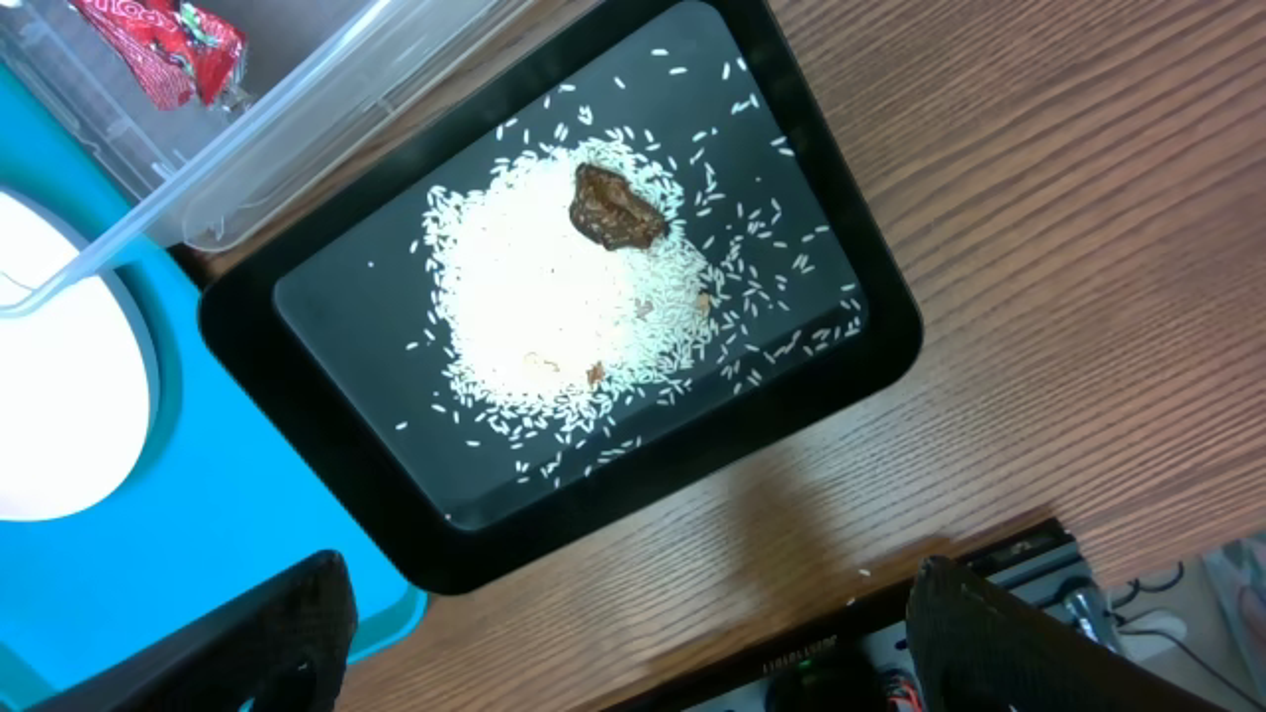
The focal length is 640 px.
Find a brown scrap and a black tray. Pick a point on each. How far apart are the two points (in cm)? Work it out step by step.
Brown scrap: pixel (618, 204), depth ≈ 28.3 cm
Black tray: pixel (851, 366), depth ≈ 29.9 cm
Offset across the image ≈ 13.0 cm
Depth offset = 29.9 − 28.3 = 1.6 cm
Distance = √(offset across the image² + depth offset²) = √(13.0² + 1.6²) = 13.1 cm
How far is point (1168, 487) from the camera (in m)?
0.322
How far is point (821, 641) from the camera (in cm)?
34.4
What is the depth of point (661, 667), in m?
0.373
